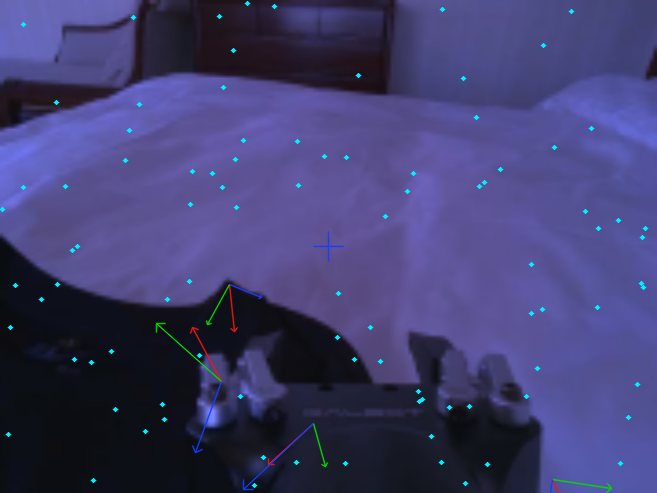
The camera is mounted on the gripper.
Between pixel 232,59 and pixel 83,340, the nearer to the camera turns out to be pixel 83,340.
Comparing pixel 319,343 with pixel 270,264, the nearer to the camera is pixel 319,343.
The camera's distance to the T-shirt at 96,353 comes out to 10in.
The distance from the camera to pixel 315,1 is 92in.
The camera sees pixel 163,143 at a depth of 24in.
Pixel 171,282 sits 12in from the camera.
